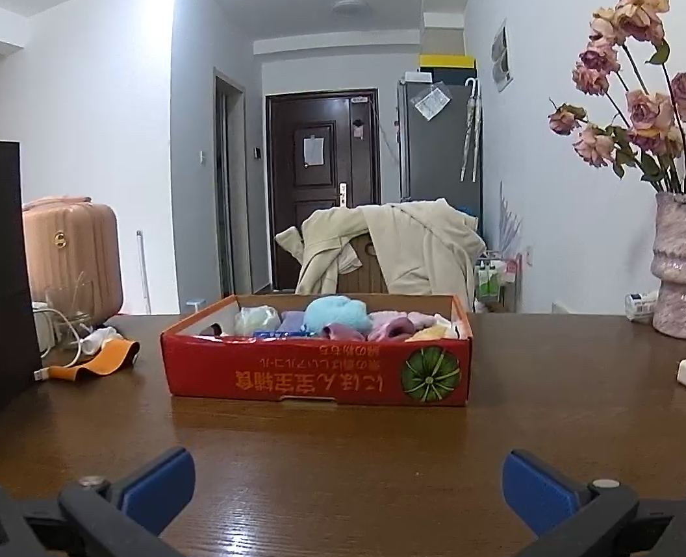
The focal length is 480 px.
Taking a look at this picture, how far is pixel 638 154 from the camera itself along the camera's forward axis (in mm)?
757

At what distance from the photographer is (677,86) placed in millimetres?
539

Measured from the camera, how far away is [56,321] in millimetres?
680

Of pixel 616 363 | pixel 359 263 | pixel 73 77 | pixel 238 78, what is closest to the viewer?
pixel 616 363

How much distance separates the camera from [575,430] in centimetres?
39.0

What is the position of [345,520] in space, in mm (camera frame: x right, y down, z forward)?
(1, 156, 284)

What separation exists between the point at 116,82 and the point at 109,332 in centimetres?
278.8

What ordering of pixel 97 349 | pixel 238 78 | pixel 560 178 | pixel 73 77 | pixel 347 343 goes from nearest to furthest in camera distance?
pixel 347 343 < pixel 97 349 < pixel 560 178 < pixel 73 77 < pixel 238 78

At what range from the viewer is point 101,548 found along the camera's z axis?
0.061 m

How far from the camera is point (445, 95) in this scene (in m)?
3.049

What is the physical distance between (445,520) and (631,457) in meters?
0.182

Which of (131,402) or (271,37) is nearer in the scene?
(131,402)

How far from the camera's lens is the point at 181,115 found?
2.983 m

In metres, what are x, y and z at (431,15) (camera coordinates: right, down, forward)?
(0.699, -2.189, 3.512)

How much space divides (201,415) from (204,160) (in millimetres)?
3303

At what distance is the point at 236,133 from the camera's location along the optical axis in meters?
4.234

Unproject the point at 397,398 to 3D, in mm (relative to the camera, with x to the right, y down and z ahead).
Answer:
(54, 116, 459)

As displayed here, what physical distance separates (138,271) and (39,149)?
1249 mm

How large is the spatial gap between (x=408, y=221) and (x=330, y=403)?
3.102ft

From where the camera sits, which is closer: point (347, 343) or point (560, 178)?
point (347, 343)

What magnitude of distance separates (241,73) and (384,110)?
4.864 ft

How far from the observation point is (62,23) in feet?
9.056

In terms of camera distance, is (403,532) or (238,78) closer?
(403,532)
